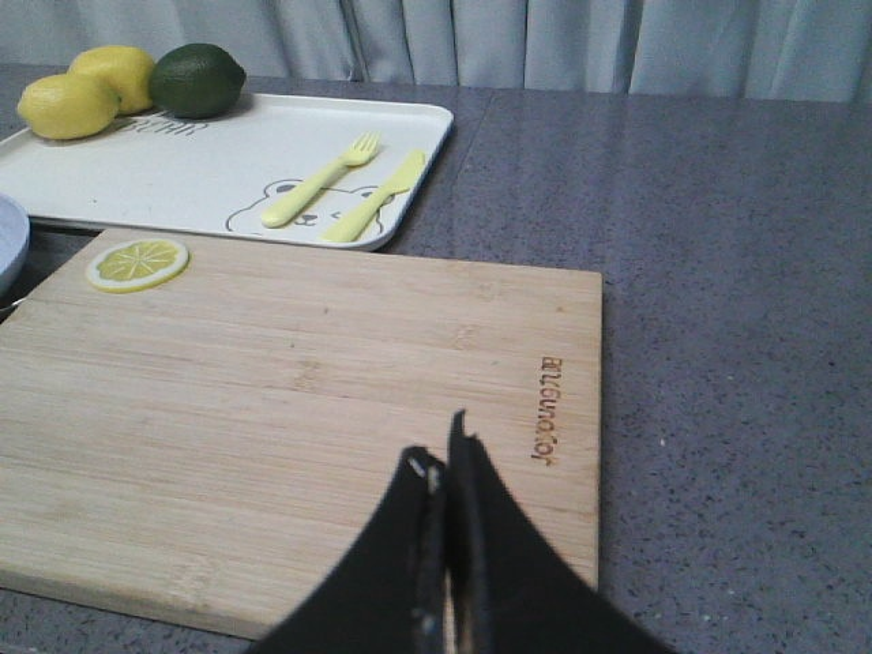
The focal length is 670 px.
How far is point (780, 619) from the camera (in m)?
0.245
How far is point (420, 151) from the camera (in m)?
0.570
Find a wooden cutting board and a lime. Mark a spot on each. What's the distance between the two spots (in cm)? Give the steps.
Wooden cutting board: at (207, 428), depth ~ 30.8 cm
Lime: at (198, 81), depth ~ 61.8 cm
Difference across the image ~ 28.7 cm
Depth difference = 61.8 - 30.8 = 31.0 cm
Total distance = sqrt(difference across the image**2 + depth difference**2) = sqrt(28.7**2 + 31.0**2) = 42.2 cm
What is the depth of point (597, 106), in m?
0.672
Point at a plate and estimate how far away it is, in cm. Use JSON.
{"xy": [158, 170], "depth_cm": 56.1}
